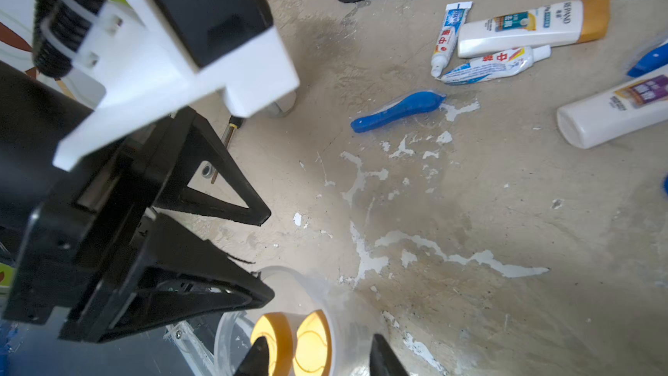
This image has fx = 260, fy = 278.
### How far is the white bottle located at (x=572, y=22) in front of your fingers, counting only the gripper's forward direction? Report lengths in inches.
Something like 8.8 in.

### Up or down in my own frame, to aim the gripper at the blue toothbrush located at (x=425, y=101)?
It's up in the gripper's frame.

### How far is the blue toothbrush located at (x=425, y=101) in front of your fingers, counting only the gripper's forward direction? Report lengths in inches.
Something like 9.6 in.

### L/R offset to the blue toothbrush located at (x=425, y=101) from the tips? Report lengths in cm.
Close to 11.8 cm right.

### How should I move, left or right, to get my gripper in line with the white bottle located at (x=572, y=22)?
Should be right.

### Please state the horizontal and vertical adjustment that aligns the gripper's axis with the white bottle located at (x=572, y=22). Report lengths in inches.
It's 9.2 in right and 4.7 in up.

